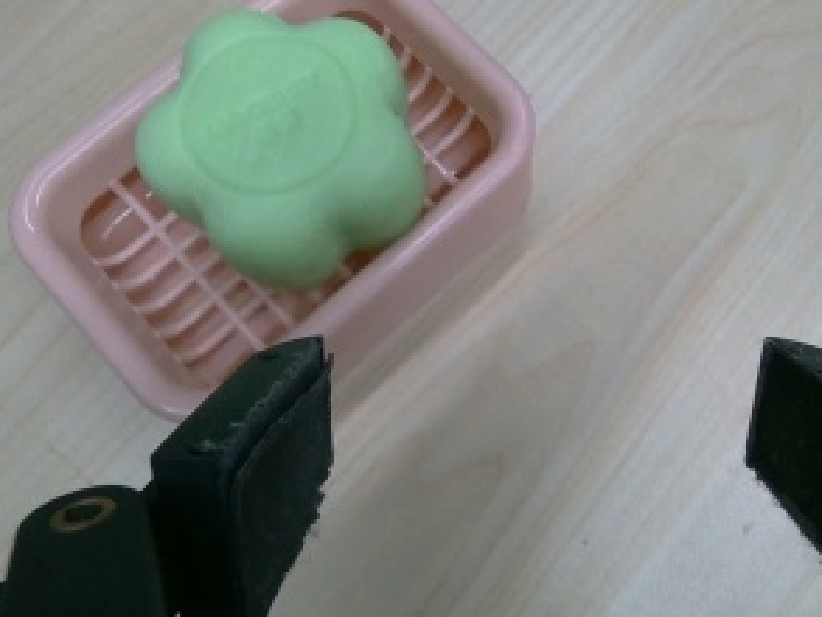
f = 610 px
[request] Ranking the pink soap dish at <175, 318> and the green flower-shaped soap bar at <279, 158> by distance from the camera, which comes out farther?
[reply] the pink soap dish
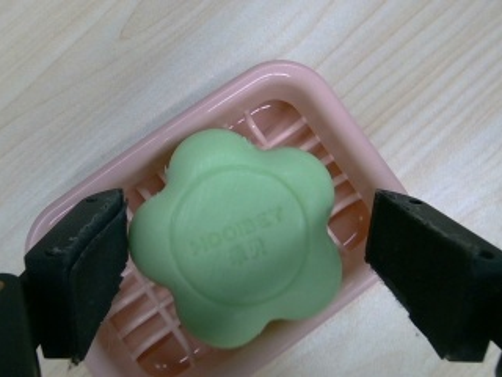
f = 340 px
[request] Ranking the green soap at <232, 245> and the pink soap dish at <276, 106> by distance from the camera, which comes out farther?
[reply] the pink soap dish
